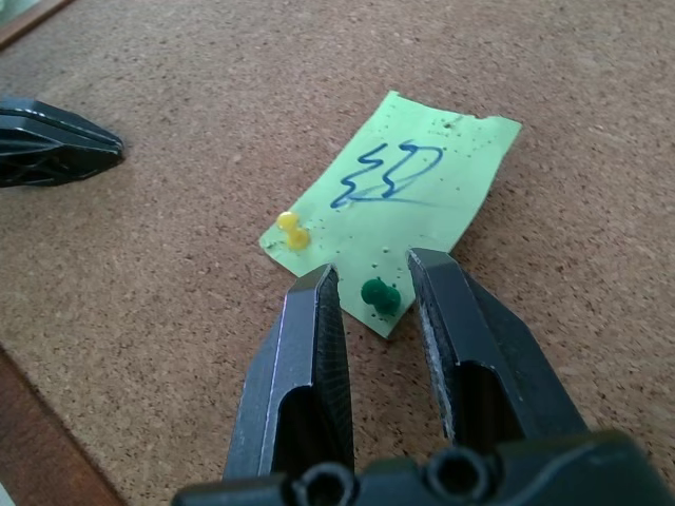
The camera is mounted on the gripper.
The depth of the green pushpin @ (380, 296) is 0.117m.
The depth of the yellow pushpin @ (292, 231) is 0.134m.
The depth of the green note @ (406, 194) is 0.139m.
